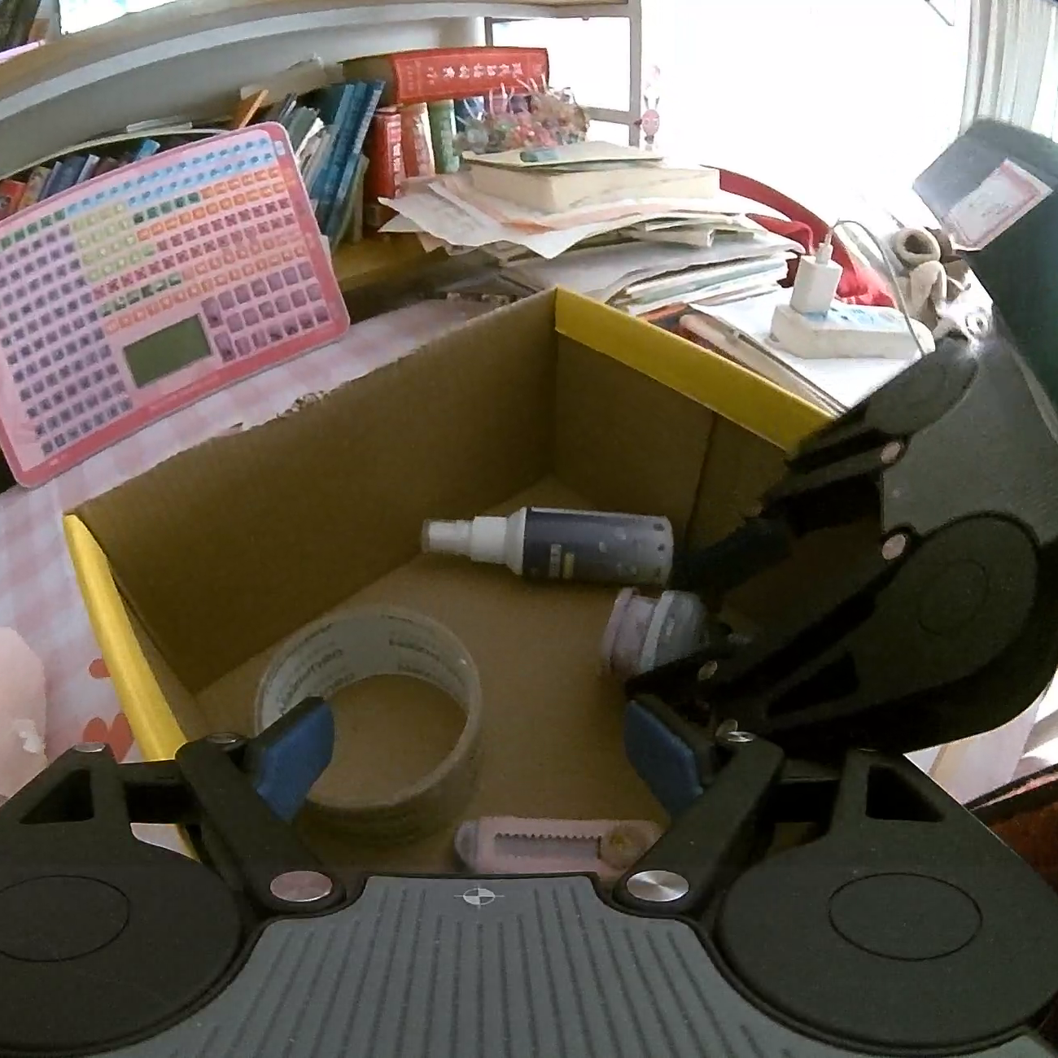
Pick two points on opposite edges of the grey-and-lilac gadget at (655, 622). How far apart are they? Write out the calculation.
Physical span ≈ 4.1 cm
Edges: (601, 642), (703, 605)
Span in the image = √((703 - 601)² + (642 - 605)²) = 109 px
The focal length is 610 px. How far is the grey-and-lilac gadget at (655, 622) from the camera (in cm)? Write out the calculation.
Depth = focal length × physical span / span in the image = 610 × 4.1 / 109 = 22.9 cm
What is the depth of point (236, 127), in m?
0.404
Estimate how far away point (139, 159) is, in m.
0.369
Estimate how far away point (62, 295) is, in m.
0.356
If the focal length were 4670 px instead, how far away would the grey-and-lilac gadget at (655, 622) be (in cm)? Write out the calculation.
Depth = focal length × physical span / span in the image = 4670 × 4.1 / 109 = 175.7 cm
